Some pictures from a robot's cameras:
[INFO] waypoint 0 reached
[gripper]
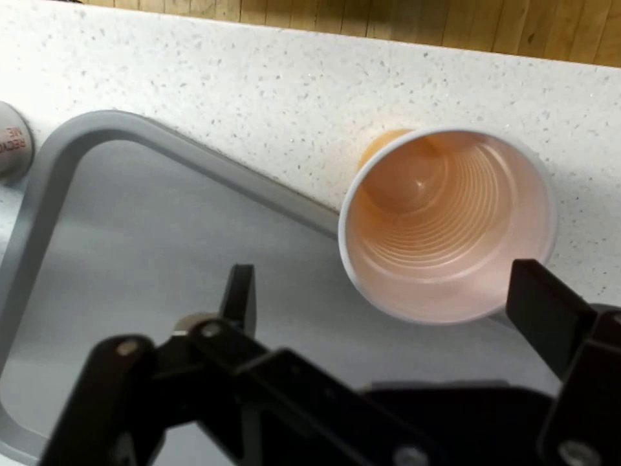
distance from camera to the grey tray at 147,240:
33 cm
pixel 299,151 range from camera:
31 cm
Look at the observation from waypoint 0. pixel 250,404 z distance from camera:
9 cm
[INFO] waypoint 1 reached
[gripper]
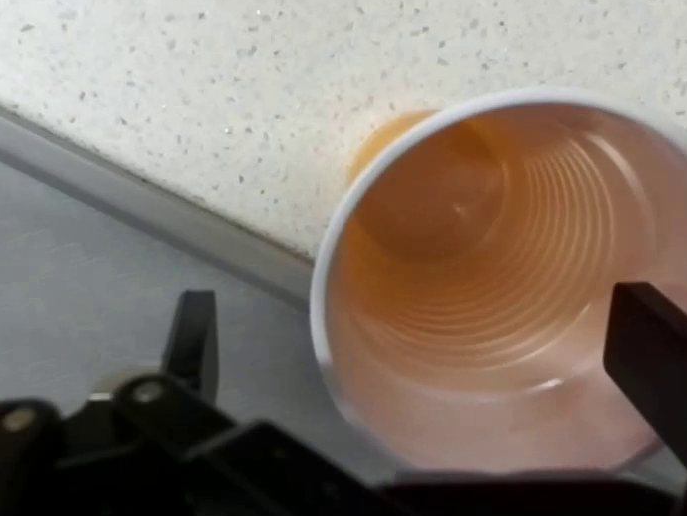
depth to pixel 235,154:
26 cm
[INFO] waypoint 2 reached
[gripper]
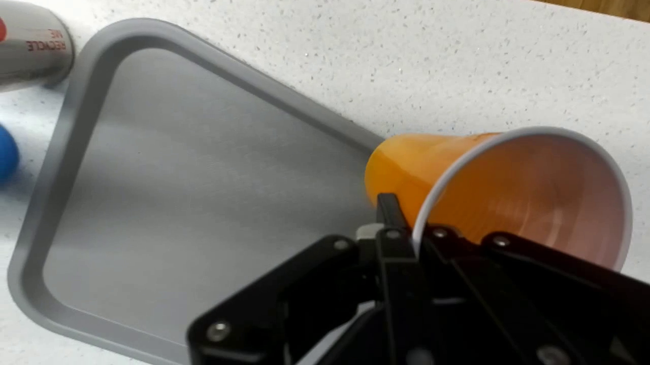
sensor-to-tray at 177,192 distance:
32 cm
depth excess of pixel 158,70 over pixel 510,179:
9 cm
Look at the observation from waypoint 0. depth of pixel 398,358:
36 cm
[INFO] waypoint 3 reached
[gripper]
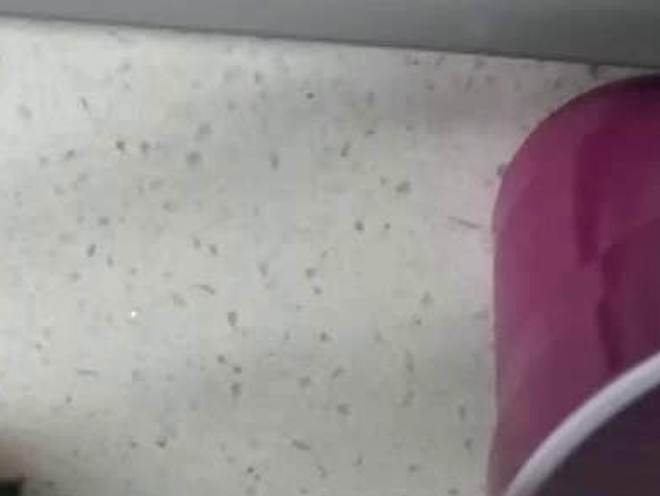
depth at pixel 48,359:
27 cm
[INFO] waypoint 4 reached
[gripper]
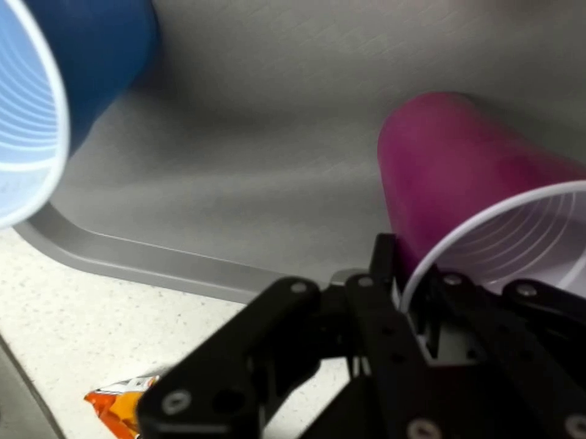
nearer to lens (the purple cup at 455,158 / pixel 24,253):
the purple cup at 455,158
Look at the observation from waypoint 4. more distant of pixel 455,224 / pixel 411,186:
pixel 411,186
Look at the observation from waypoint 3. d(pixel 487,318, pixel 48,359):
10 cm
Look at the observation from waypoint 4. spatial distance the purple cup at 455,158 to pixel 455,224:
3 cm
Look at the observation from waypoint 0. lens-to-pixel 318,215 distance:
31 cm
